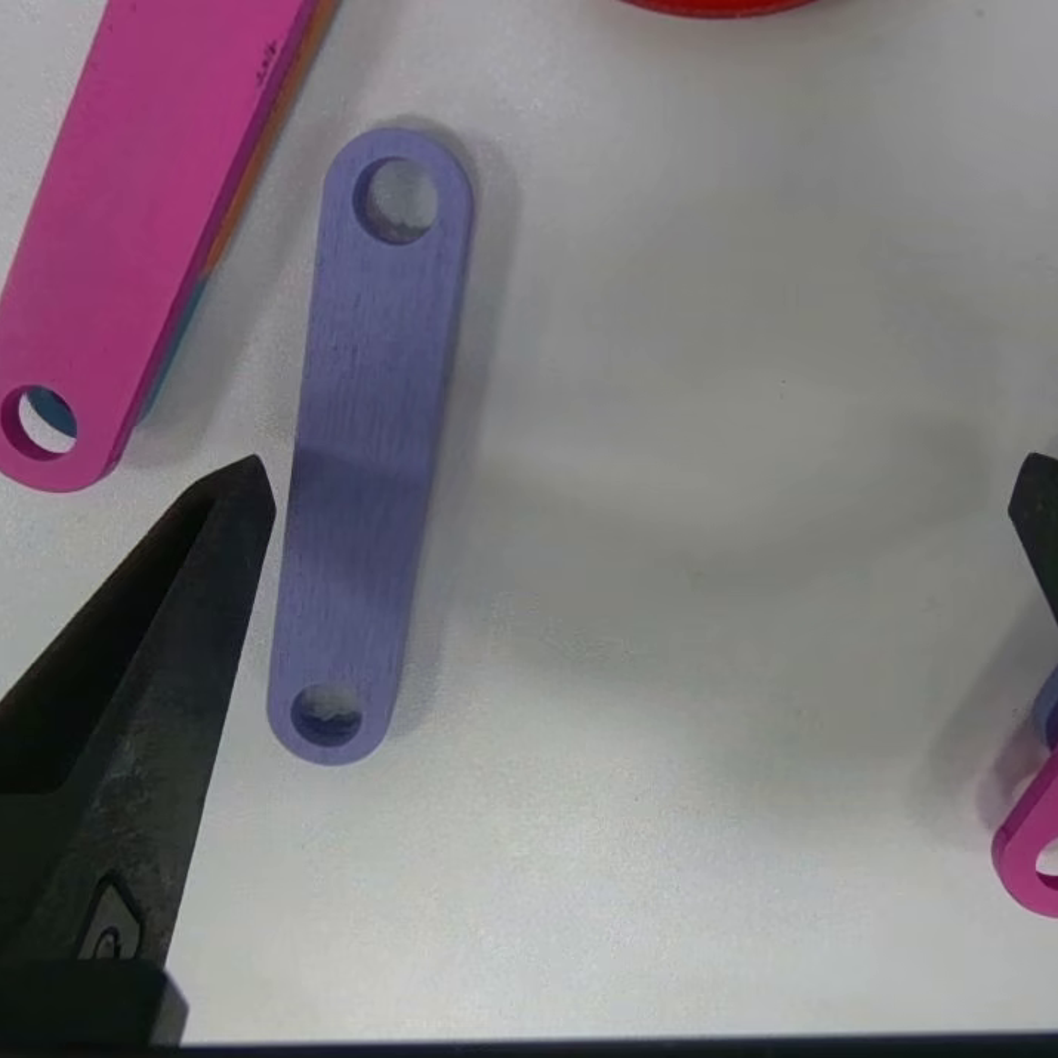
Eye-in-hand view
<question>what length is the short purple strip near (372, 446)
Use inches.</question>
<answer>Roughly 3 in at its longest.</answer>
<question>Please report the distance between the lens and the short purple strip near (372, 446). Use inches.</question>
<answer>About 5 in.</answer>
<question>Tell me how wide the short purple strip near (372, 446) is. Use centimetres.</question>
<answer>Somewhere near 2 cm.</answer>
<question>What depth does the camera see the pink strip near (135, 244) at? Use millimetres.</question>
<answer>Around 116 mm.</answer>
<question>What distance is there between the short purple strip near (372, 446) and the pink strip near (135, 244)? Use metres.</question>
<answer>Just about 0.04 m.</answer>
